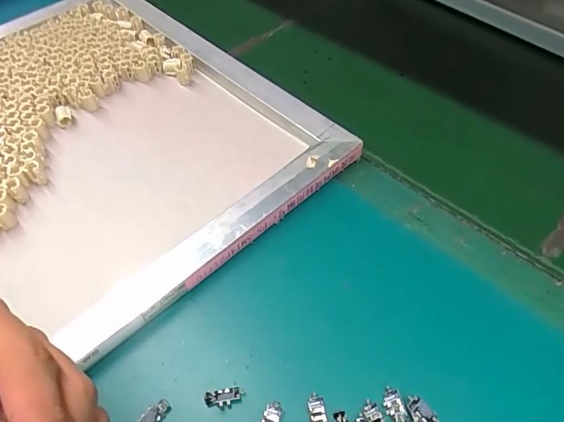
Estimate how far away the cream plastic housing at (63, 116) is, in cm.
46.2
